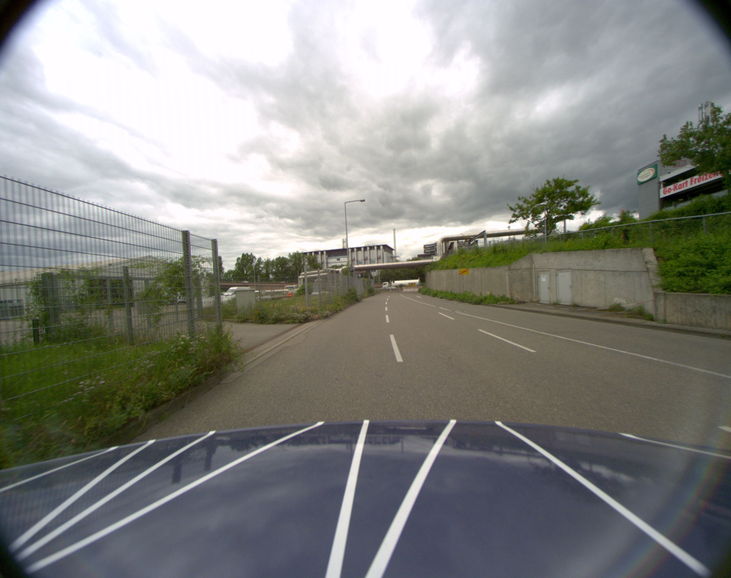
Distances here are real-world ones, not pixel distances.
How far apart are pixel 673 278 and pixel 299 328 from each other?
43.8 feet

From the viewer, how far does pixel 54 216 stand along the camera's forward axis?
8.70 ft

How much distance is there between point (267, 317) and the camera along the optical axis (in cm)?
1173

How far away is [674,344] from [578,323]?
3.29 meters

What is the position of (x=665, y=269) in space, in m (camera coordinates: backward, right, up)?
(-8.77, 10.21, 0.77)

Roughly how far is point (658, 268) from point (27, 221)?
15.1m

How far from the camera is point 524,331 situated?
837cm

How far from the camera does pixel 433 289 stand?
113ft

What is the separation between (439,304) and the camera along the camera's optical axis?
2038 centimetres

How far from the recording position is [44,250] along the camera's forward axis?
2625 mm

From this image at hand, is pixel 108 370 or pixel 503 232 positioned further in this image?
pixel 503 232

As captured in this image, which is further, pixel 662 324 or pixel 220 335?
pixel 662 324

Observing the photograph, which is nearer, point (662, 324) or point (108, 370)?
point (108, 370)

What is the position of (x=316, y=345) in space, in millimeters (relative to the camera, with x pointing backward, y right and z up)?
(-7667, -1516, -1602)

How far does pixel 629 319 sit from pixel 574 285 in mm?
4894

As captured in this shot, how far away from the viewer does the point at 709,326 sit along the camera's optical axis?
710 centimetres

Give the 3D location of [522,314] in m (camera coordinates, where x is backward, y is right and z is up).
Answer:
(-12.79, 7.74, -1.11)

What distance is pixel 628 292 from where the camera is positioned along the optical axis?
11.0 m

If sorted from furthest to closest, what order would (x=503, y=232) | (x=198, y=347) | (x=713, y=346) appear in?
1. (x=503, y=232)
2. (x=713, y=346)
3. (x=198, y=347)

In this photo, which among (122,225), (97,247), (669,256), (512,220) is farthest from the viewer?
(512,220)

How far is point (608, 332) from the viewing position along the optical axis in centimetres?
773

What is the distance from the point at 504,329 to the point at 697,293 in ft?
17.4

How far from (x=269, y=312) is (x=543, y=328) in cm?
1153
